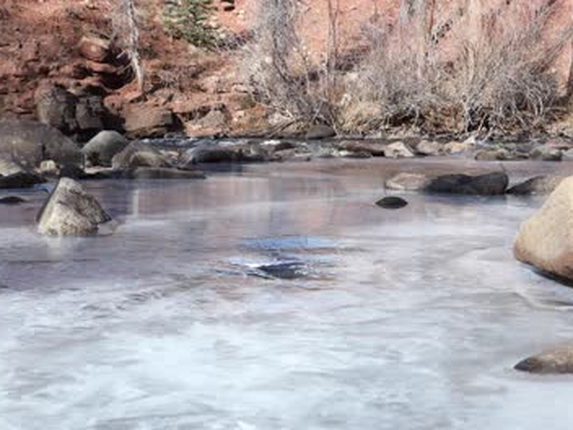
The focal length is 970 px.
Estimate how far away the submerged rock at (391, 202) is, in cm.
882.0
